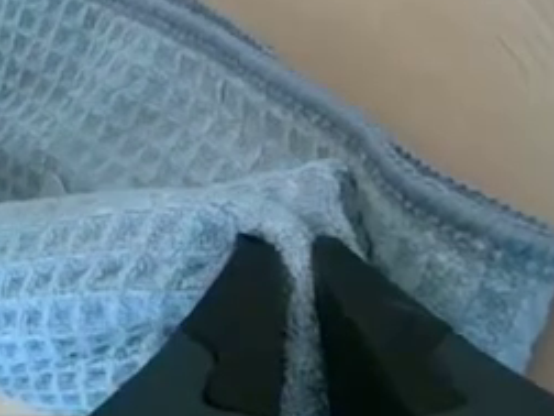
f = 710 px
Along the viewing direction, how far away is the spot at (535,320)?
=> It's roughly 9.5 centimetres from the lens.
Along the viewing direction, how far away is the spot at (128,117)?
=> It's roughly 14.2 centimetres from the lens.
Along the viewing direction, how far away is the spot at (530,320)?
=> It's roughly 9.6 centimetres from the lens.
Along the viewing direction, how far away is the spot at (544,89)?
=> It's roughly 9.7 centimetres from the lens.
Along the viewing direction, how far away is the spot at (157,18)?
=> It's roughly 14.1 centimetres from the lens.
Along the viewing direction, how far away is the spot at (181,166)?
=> It's roughly 13.4 centimetres from the lens.
